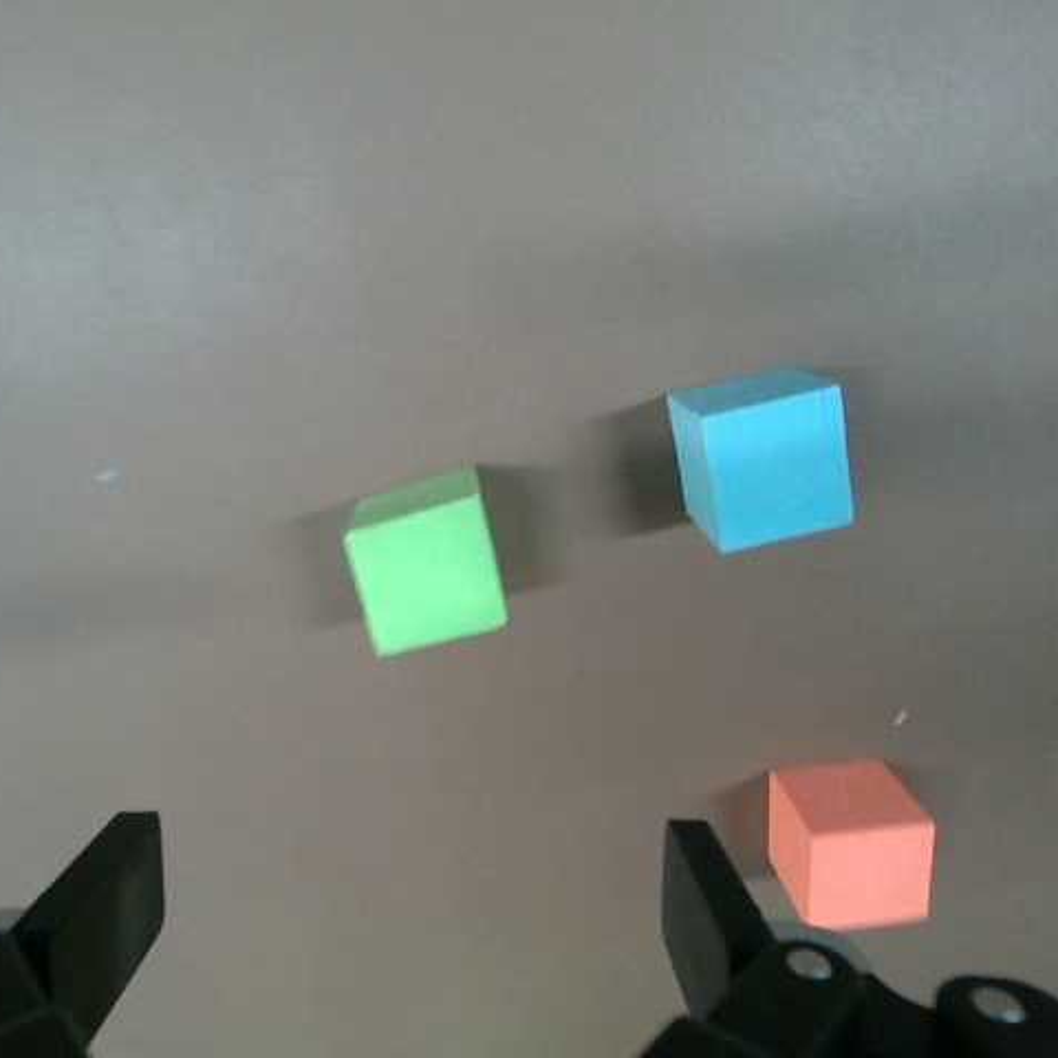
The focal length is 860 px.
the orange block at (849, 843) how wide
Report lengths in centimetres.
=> 8.8cm wide.
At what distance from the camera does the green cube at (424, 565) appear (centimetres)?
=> Maybe 36.7cm.
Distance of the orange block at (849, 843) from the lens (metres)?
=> Its depth is about 0.421m.
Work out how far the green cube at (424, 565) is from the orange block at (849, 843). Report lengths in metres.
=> Somewhere around 0.256m.
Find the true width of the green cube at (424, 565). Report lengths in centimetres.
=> My estimate is 6.4cm.
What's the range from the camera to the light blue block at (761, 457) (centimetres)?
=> Depth: 35.8cm.
